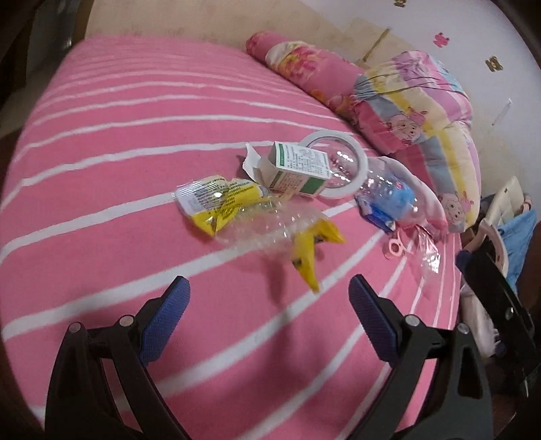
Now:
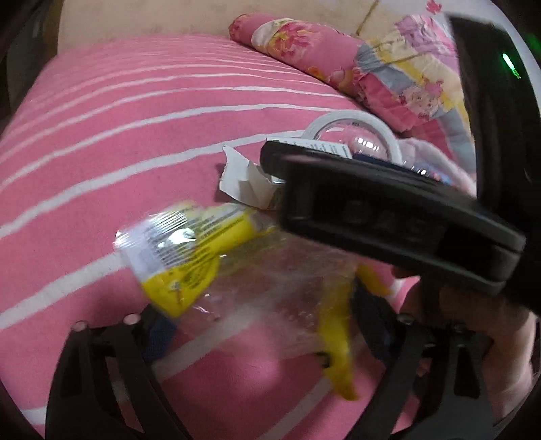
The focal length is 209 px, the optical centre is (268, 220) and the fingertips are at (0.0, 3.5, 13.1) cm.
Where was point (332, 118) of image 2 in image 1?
[321, 135]
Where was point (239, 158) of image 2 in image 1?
[255, 154]
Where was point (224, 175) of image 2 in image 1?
[245, 161]
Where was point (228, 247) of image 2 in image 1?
[244, 201]
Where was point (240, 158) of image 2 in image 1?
[255, 154]
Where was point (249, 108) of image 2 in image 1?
[261, 120]
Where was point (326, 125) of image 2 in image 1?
[315, 139]
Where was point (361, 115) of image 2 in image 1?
[344, 135]
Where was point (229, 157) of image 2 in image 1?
[250, 151]
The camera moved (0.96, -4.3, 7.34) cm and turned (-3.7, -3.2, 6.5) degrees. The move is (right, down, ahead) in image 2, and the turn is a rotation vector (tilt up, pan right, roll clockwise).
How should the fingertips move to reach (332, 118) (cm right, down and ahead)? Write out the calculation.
Match in image 1: (321, 135)
Lens distortion: too large to triangulate
Depth ≈ 18.6 cm
Right of the camera ≈ 6.5 cm
Down from the camera ≈ -10.3 cm
From the fingertips = (right, down, depth) - fingertips = (6.5, -10.3, 18.6) - (0.0, 3.5, 13.1) = (6.5, -13.8, 5.5) cm
Would the fingertips close on that exact spot? no
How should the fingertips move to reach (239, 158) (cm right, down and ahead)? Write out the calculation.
Match in image 1: (255, 154)
Lens distortion: small
Corrected for the turn = (255, 154) rotated by (3.7, 3.2, -6.5) degrees = (258, 140)
Disparity in x = 258 - 239 = 19 px
Pixels from centre = 258 - 268 = -10 px
Depth = (focal length · move right - pixels from centre · move ahead) / disparity = (209 · 0.96 - (-10) · 7.34) / 19 = (200.64 - (-73.4)) / 19 = 274.04 / 19 = 14.4 cm
Right of the camera ≈ -2.1 cm
Down from the camera ≈ -4.4 cm
From the fingertips = (right, down, depth) - fingertips = (-2.1, -4.4, 14.4) - (0.0, 3.5, 13.1) = (-2.1, -7.9, 1.3) cm
Would the fingertips close on that exact spot? no
